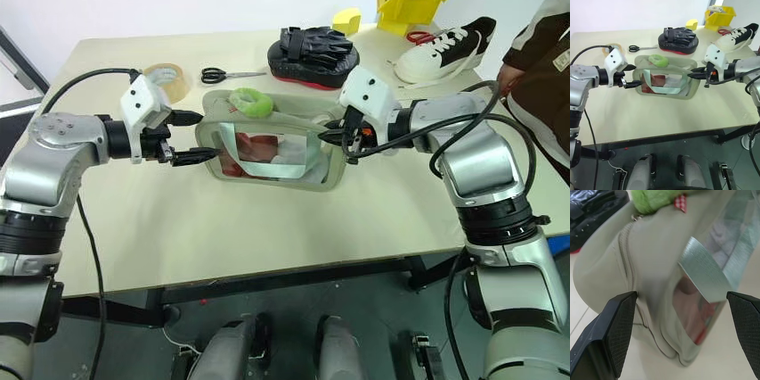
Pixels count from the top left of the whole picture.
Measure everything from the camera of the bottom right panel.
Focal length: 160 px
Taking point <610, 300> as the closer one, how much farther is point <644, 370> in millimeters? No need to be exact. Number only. 106
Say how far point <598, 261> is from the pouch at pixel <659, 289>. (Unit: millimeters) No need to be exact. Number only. 52
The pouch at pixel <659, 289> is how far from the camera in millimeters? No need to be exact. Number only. 98
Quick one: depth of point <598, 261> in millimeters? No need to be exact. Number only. 114
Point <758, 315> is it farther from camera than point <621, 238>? No
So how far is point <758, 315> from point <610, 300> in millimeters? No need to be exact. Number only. 71
